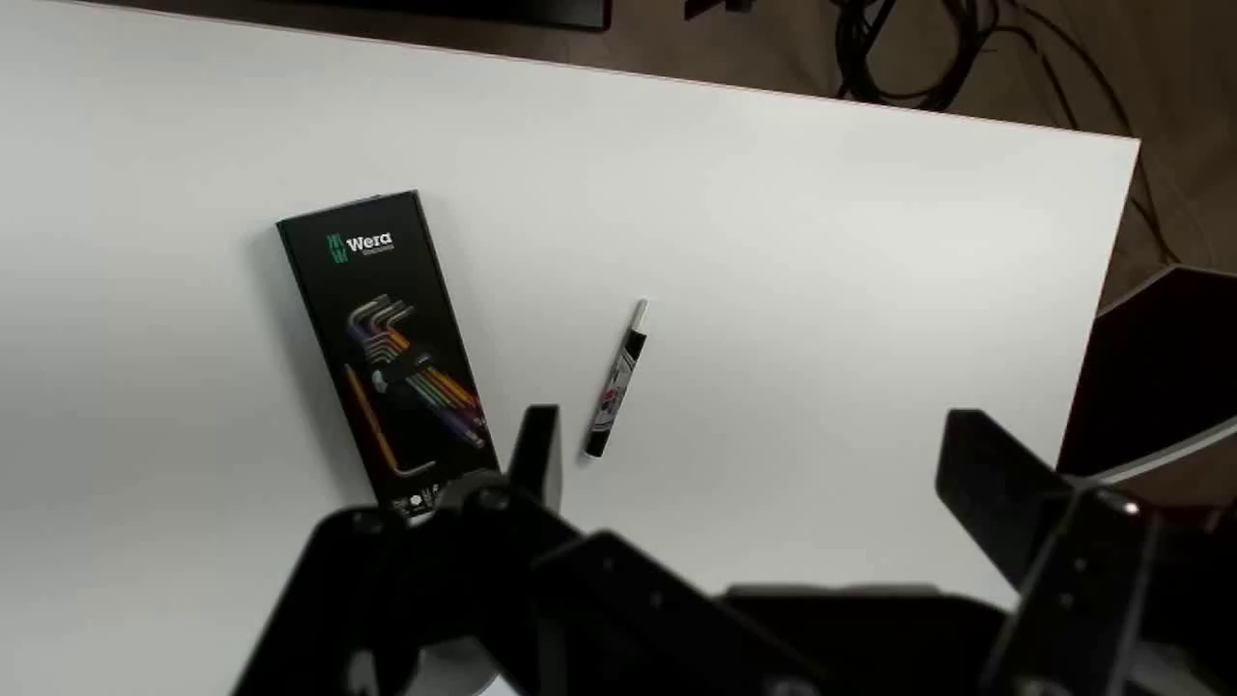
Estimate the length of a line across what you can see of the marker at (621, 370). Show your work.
True size ≈ 14.3 cm
Endpoints: (590, 455), (648, 301)
Size in pixels = √((648 - 590)² + (455 - 301)²) = 165 px
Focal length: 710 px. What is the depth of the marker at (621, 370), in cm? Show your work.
Depth = focal length × true size / size in pixels = 710 × 14.3 / 165 = 61.5 cm
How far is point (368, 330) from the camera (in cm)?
51.8
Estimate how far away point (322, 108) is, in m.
0.50
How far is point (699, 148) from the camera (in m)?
0.58
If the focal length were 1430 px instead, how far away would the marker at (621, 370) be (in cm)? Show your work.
Depth = focal length × true size / size in pixels = 1430 × 14.3 / 165 = 123.9 cm
